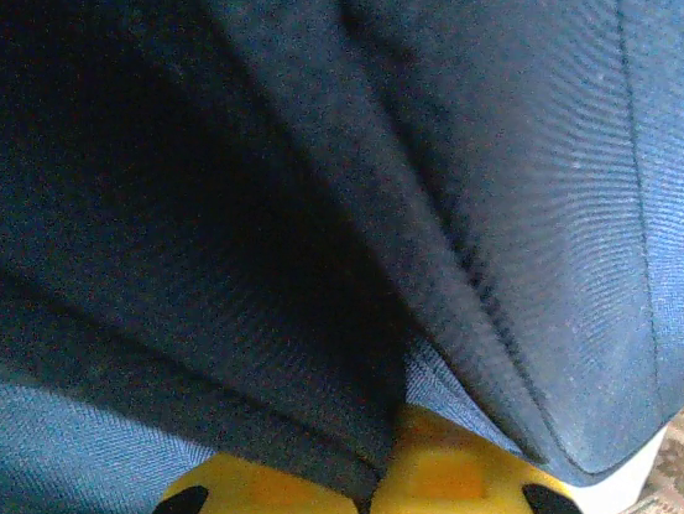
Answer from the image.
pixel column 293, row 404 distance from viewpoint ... 58 mm
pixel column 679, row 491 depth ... 568 mm
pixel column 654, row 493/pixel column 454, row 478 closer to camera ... Pixel column 454, row 478
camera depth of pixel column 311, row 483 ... 63 mm
